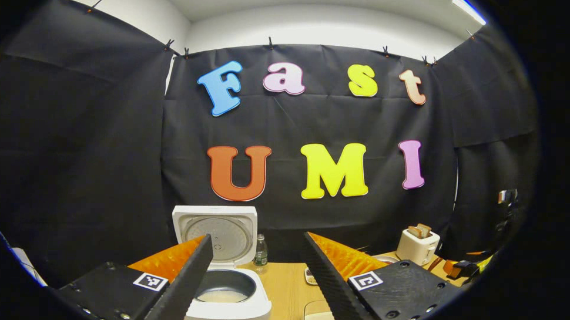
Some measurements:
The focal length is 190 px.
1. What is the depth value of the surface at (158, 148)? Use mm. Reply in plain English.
789 millimetres, roughly.
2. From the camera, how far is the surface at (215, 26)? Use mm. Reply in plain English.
Approximately 1251 millimetres.
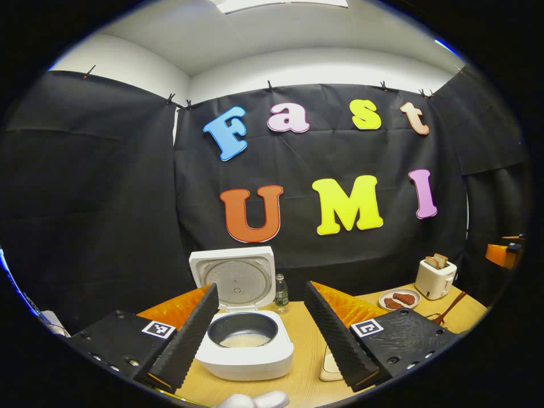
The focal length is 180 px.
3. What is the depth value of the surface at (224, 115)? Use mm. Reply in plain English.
911 millimetres, roughly.
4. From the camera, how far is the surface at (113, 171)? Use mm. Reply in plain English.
Approximately 538 millimetres.
